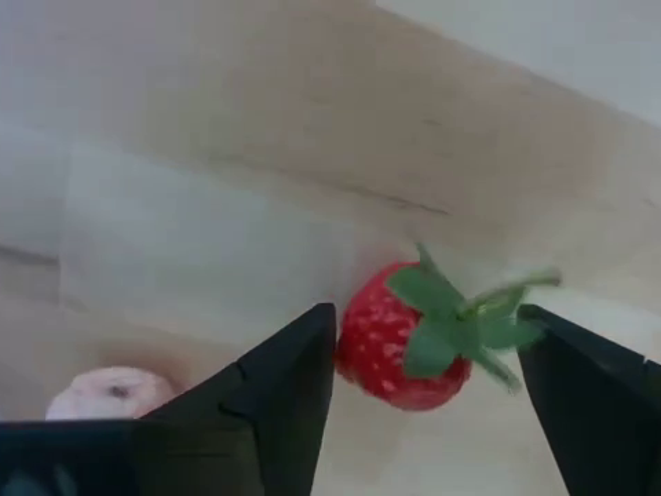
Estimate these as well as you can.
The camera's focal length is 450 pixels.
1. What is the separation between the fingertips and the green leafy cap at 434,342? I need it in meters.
~0.019 m.
